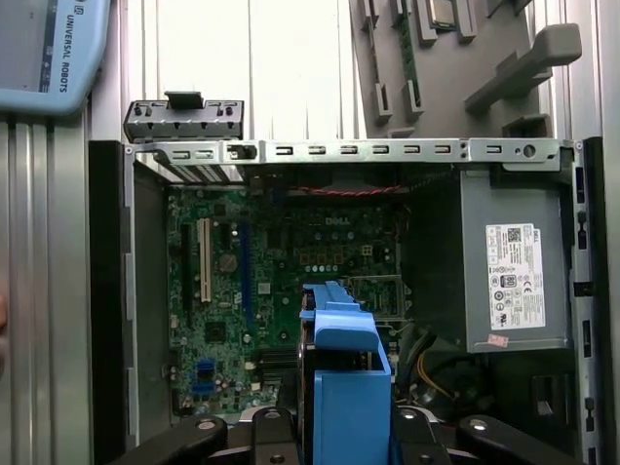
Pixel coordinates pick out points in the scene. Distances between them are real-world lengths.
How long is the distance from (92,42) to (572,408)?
1.764ft

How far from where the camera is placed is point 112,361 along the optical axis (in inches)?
9.65

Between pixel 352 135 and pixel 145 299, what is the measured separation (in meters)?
0.278

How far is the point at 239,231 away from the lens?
0.406 metres

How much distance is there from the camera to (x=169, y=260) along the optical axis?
401 millimetres

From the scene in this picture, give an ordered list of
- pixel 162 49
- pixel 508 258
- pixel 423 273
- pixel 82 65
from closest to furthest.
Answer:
pixel 508 258 → pixel 423 273 → pixel 82 65 → pixel 162 49

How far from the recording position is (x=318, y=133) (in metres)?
0.439

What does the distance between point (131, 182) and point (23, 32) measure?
0.919 ft

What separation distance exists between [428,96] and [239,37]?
0.225 m

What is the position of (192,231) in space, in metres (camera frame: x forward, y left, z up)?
(0.403, 0.123, 0.001)

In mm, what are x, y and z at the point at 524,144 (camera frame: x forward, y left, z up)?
(273, -152, 62)

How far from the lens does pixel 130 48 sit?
0.427 m

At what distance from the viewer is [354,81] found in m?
0.444

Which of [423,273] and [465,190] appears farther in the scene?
[423,273]

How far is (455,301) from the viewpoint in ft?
0.971

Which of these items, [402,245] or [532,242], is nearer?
[532,242]

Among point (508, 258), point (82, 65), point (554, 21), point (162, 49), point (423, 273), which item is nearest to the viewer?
point (508, 258)

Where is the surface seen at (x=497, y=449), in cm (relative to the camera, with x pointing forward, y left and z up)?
(9.5, -4.7, -5.5)

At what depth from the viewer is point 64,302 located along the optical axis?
411mm

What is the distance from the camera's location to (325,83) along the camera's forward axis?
44.2 cm

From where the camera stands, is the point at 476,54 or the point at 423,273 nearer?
the point at 423,273

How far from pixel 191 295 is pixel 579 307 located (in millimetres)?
342

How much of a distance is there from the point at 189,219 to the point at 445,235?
255 millimetres
